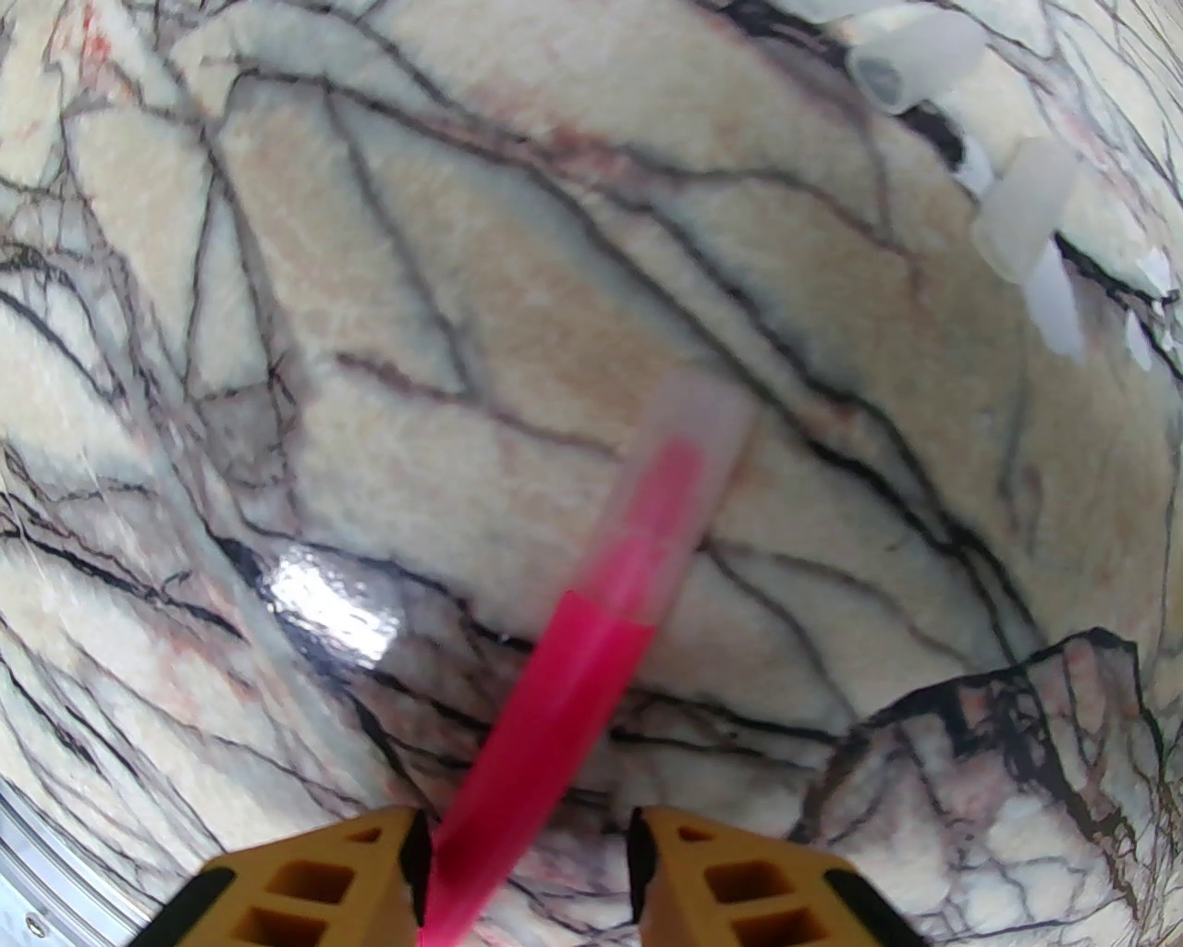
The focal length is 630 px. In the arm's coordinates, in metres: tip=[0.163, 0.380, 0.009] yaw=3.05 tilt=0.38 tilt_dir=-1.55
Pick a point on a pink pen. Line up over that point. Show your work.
Pink pen: at (554, 684)
Going straight down, the gripper lands at: (546, 787)
Error right in the picture ≈ 0.001 m
Error up in the picture ≈ 0.018 m
Picture right, in the arm's axes = (cos(yaw), sin(yaw)) = (cos(3.05), sin(3.05)) = (-0.996, 0.091)
Picture up, in the arm's axes = (-sin(yaw), cos(yaw)) = (-0.091, -0.996)
Move = error right · picture right + error up · picture up = 0.001 · (-0.996, 0.091) + 0.018 · (-0.091, -0.996) = (-0.003, -0.018) m
Target = tip + move = (0.163, 0.380) + (-0.003, -0.018) = (0.160, 0.362) m
Length of the move = √((-0.003)² + (-0.018)²) = 0.018 m
Lined up to begin with (within 0.02 m)? 0.018 < 0.02, so yes
